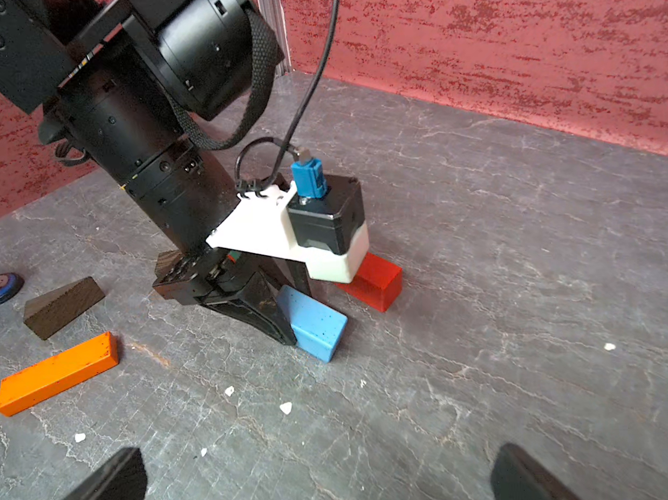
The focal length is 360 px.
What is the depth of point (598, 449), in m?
0.224
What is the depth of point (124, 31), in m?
0.191
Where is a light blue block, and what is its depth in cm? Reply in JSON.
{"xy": [317, 322], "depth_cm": 27.8}
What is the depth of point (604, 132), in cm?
46.6
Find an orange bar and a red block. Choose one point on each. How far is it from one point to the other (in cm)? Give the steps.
Orange bar: at (47, 378), depth ≈ 30.0 cm
Red block: at (374, 286), depth ≈ 30.1 cm
Difference across the image ≈ 28.0 cm
Depth difference = 30.1 − 30.0 = 0.1 cm
Total distance = √(difference across the image² + depth difference²) = √(28.0² + 0.1²) = 28.0 cm
